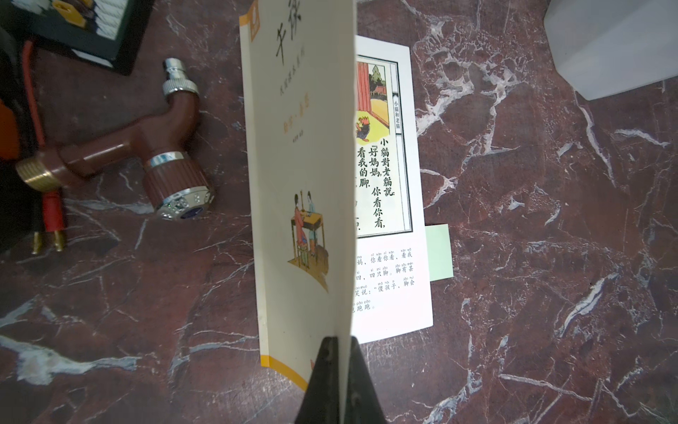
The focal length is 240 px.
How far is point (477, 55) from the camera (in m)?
0.277
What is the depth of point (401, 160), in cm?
23.7
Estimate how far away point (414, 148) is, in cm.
24.3
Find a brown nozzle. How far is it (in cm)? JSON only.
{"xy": [177, 187], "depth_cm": 15.2}
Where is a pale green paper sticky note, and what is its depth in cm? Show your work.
Pixel: (439, 245)
Opposite edges: (437, 225), (441, 278)
Size in pixels = √((441 - 437)² + (278 - 225)²) = 53 px
True size ≈ 5.1 cm
Depth = focal length · true size / size in pixels = 240 · 5.1 / 53 = 23.1 cm
